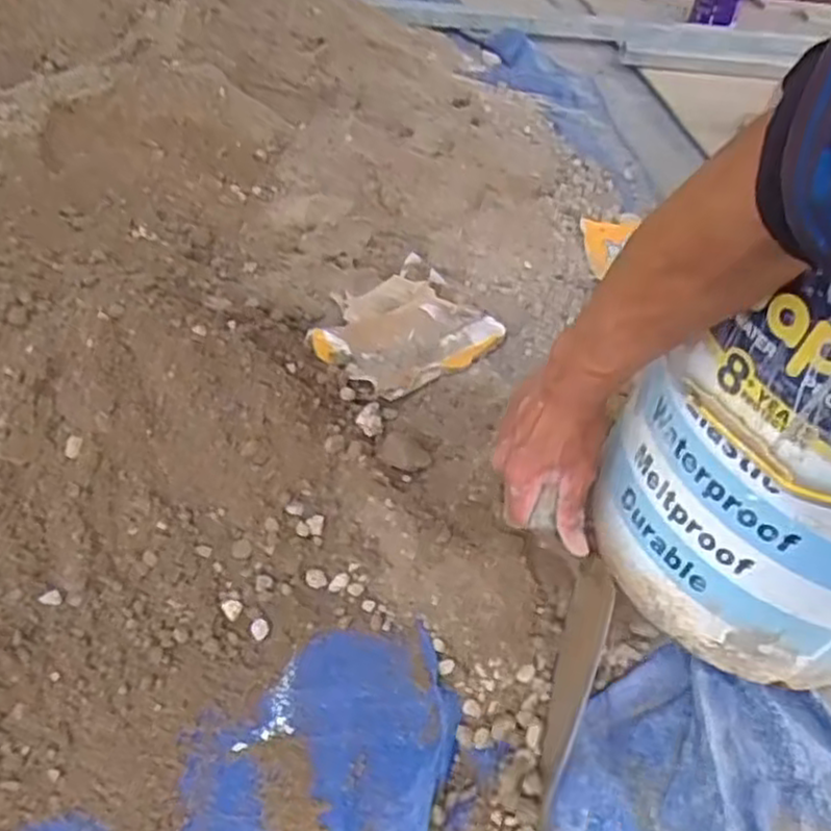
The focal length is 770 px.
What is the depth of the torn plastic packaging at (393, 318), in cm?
81.5
